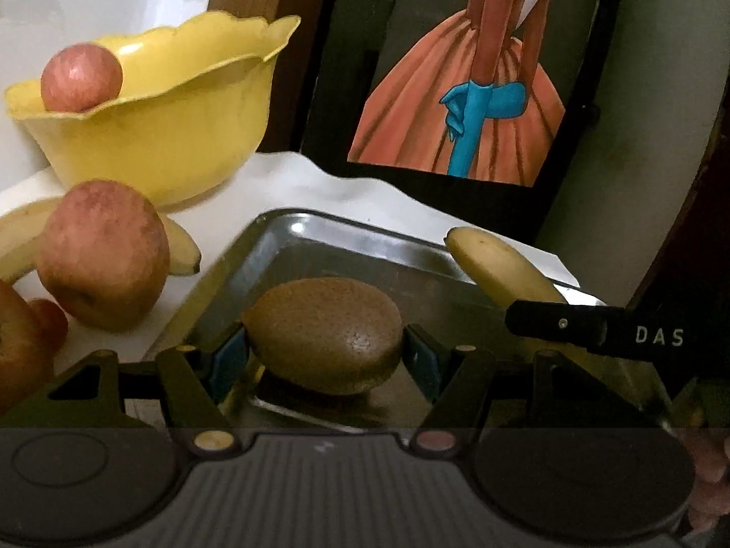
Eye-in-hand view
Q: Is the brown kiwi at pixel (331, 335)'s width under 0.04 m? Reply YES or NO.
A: NO
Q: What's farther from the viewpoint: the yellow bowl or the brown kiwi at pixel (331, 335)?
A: yellow bowl
